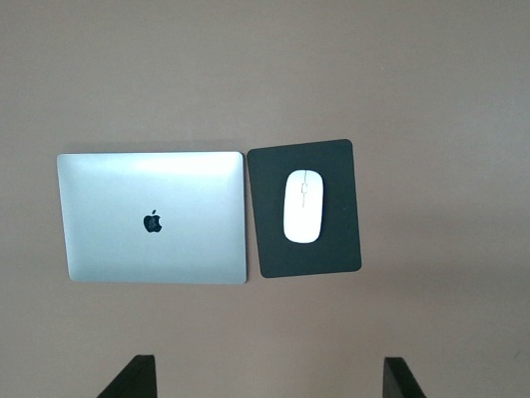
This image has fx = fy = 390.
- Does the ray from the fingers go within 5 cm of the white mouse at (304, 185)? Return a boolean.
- False
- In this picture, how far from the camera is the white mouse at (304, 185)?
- From the viewpoint of this photo, the white mouse at (304, 185) is 58.9 cm away.
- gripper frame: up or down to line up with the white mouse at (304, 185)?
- For pointing at the white mouse at (304, 185), the required vertical shift in the end effector's frame is up.
